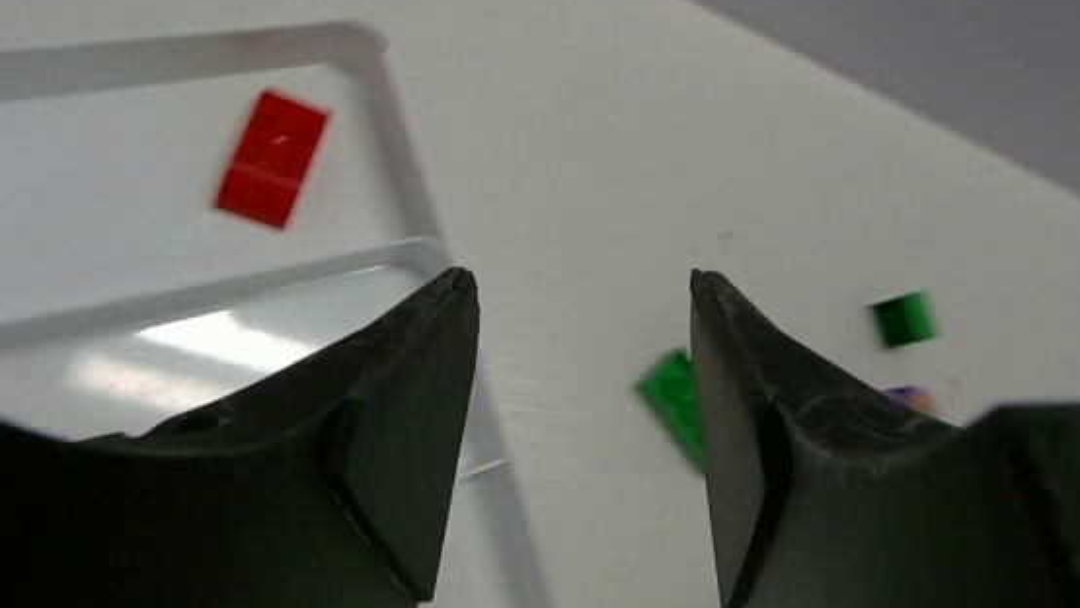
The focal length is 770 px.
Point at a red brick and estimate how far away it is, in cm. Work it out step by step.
Pixel: (273, 158)
Edge pixels: (247, 219), (296, 100)
Span in pixels = √((296 - 247)² + (219 - 100)²) = 129 px
Real span ≈ 5.6 cm
Depth = focal length × real span / span in pixels = 770 × 5.6 / 129 = 33.4 cm
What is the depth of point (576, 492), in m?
0.368
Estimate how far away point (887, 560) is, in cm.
5.1
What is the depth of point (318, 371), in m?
0.092
